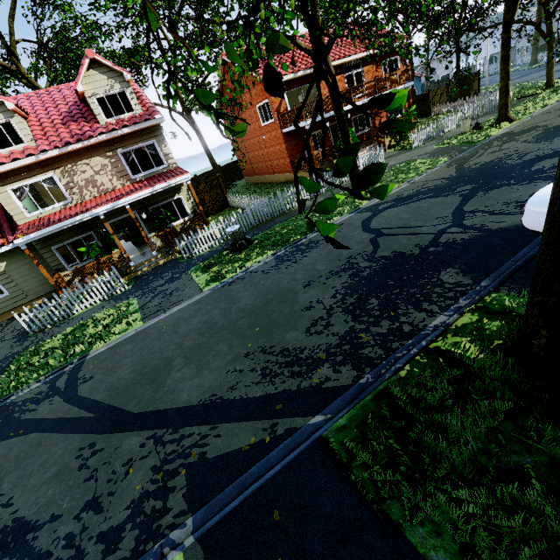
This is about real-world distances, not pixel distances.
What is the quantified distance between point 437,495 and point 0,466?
8.29m

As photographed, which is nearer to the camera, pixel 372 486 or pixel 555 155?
pixel 372 486

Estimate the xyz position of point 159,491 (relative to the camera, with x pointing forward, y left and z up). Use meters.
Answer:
(4.37, 1.88, -3.30)

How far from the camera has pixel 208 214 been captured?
68.1ft

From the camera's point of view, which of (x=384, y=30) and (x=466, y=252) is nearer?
(x=466, y=252)

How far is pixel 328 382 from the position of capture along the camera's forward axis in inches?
202

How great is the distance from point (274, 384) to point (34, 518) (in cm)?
448

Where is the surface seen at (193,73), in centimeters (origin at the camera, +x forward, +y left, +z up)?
(460, 142, 340)

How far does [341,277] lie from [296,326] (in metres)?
2.22

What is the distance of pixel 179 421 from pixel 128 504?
1.38 meters

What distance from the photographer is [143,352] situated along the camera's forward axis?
8016 mm

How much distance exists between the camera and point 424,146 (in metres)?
18.8

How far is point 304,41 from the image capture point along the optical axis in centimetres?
2202

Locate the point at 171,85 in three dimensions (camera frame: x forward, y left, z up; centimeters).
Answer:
(489, 189, 340)

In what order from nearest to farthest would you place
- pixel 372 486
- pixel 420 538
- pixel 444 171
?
pixel 420 538, pixel 372 486, pixel 444 171

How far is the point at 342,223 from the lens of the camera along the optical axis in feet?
38.7

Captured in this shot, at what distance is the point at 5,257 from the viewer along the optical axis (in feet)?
45.8

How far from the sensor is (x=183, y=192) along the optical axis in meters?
16.2

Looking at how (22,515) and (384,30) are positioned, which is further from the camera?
(384,30)

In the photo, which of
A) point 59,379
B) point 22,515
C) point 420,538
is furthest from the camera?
point 59,379

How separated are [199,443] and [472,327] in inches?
210

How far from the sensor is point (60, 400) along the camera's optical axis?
7289 millimetres

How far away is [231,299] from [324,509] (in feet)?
20.9
